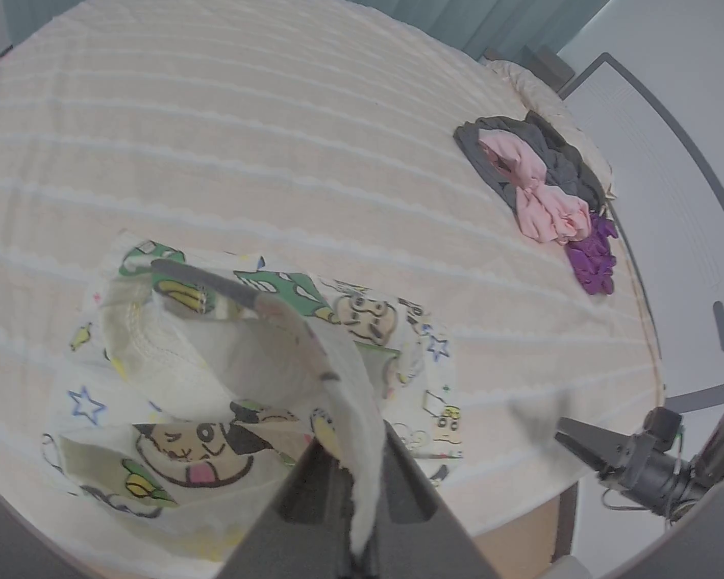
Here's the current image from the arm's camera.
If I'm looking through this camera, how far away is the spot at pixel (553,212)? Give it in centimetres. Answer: 40.3 centimetres.
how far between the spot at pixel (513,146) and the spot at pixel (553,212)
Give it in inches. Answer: 5.5 inches.
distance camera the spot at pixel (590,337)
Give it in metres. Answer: 0.411 metres.
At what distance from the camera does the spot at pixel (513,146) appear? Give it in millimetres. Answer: 405 millimetres.
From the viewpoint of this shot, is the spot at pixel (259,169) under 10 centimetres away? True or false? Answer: False.
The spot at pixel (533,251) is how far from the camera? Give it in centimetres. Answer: 42.0 centimetres.
